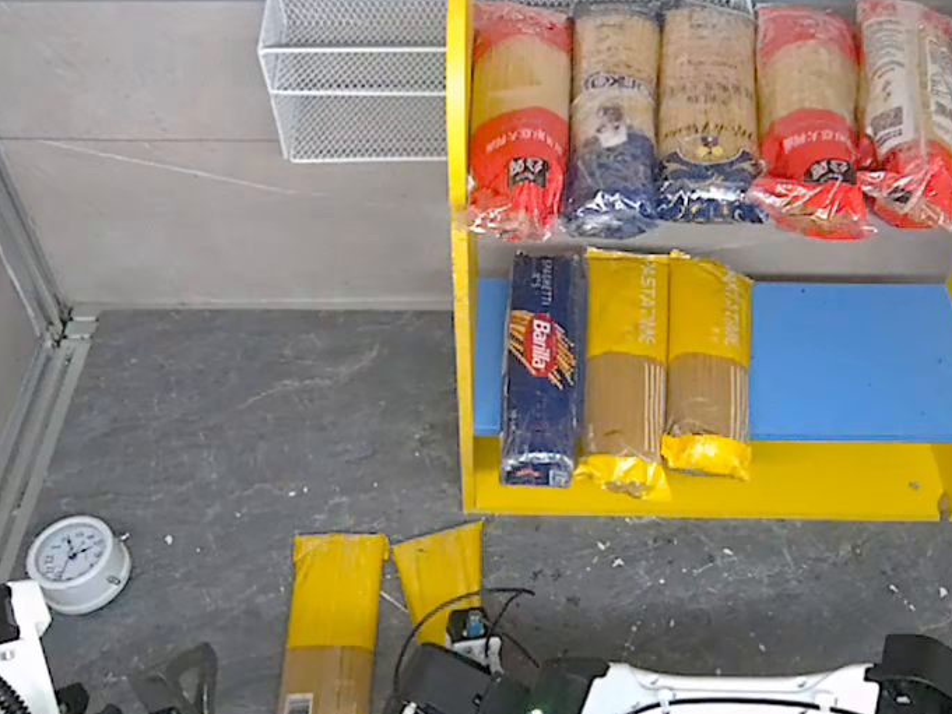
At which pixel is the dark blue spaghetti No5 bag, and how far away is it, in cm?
(545, 331), 95.9 cm
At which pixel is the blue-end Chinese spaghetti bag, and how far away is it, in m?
(710, 172), 0.705 m
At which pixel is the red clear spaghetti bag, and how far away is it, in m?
(520, 63), 0.794 m
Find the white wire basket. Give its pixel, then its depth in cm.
(368, 42), 93.9 cm
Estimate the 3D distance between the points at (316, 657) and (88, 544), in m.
0.25
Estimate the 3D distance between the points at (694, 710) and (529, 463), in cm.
34.5
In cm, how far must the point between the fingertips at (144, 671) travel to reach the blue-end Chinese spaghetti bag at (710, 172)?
49.6
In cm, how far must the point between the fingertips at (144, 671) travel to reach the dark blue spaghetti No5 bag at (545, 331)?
48.2
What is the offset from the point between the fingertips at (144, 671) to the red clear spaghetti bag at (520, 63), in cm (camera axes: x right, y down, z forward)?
23.7, -43.0, 16.4
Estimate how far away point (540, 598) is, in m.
0.98
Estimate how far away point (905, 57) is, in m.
0.78
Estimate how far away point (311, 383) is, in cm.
116.2
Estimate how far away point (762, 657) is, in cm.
95.0
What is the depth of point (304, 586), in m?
0.97
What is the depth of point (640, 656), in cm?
95.4
